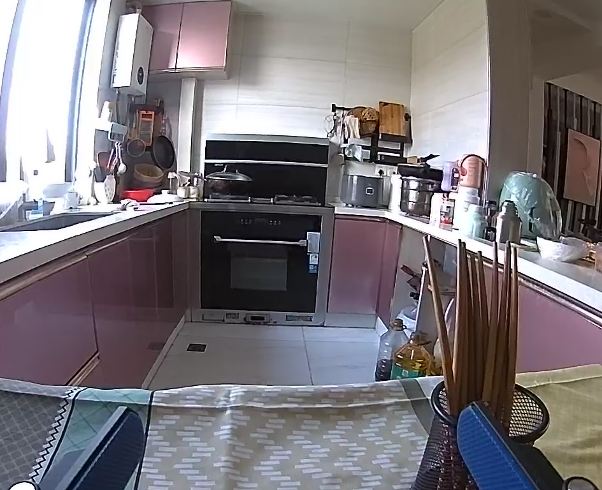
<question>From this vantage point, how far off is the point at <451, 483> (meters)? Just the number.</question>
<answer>0.22</answer>
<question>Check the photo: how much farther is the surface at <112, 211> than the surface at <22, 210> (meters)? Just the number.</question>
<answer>0.41</answer>
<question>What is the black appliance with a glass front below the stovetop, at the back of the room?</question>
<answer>An oven</answer>
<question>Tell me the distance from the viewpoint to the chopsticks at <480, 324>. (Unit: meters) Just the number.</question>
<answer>0.28</answer>
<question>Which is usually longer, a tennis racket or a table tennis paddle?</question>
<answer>A tennis racket</answer>
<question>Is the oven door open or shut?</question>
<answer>The oven door is shut.</answer>
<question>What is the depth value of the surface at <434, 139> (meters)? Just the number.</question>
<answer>2.43</answer>
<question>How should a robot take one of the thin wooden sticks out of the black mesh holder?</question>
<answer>Grip one stick near its top and lift it straight up so the holder doesn't tip over.</answer>
